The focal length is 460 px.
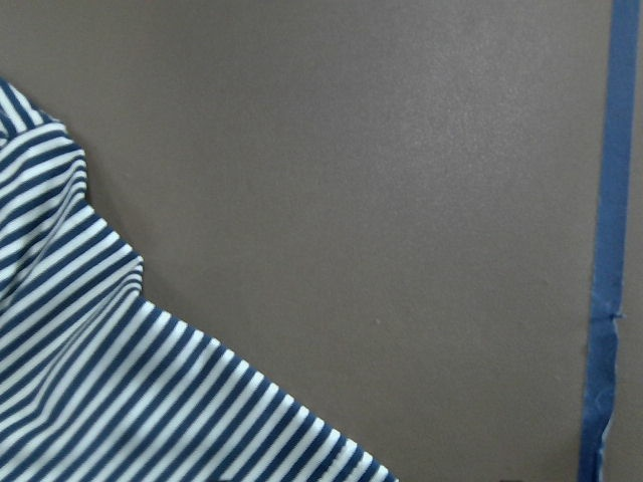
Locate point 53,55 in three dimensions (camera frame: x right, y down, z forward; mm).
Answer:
(-107, -73, 184)

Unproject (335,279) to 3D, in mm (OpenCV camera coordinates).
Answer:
(4, 14, 165)

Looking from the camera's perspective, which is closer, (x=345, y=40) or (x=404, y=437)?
(x=404, y=437)

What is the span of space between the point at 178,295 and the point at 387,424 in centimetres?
8.5

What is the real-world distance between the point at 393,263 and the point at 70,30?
0.157 metres

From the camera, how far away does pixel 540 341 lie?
0.520ft

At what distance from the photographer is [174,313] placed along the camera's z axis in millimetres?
166

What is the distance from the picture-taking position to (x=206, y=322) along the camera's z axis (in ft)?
0.541

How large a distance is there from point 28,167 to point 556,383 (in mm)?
197

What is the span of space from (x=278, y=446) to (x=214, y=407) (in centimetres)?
2.5

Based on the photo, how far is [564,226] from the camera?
6.46 inches

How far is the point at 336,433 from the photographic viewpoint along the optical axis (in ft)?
0.507

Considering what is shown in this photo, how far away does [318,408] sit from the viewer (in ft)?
0.520

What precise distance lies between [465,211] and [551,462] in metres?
0.088

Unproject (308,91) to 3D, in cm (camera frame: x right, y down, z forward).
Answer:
(-0.5, -5.6, 17.6)

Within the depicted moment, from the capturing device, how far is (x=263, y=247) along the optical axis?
0.551ft

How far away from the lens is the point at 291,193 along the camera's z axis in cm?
17.1

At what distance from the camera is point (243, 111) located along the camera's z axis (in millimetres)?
176

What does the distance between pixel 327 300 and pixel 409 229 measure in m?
0.039

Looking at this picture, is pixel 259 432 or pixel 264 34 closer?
pixel 259 432

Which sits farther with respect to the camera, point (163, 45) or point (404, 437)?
point (163, 45)
